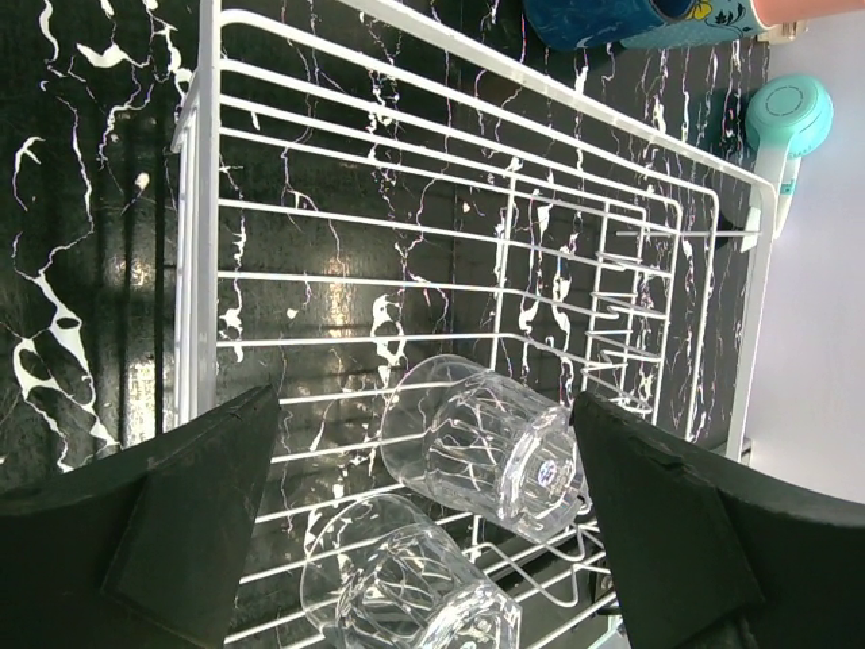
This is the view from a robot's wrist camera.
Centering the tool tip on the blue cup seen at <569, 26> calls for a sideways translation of 88 mm to the right.
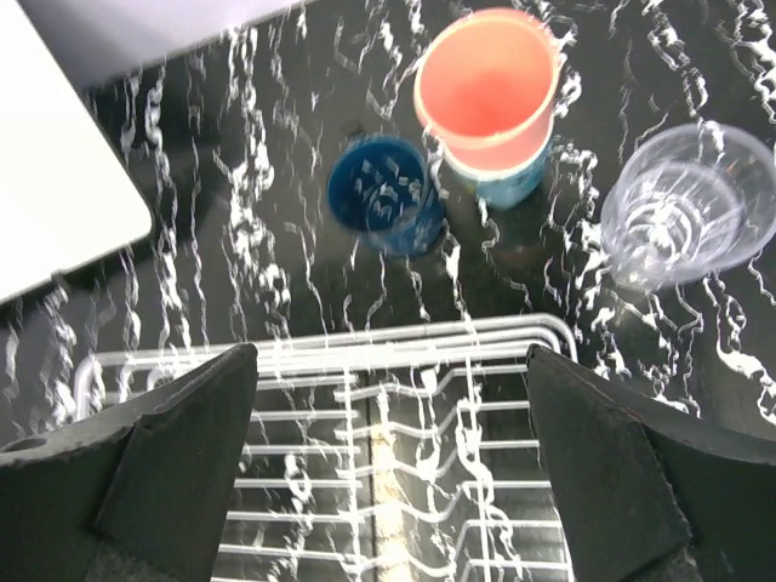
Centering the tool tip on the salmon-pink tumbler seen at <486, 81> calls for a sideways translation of 66 mm to the right.
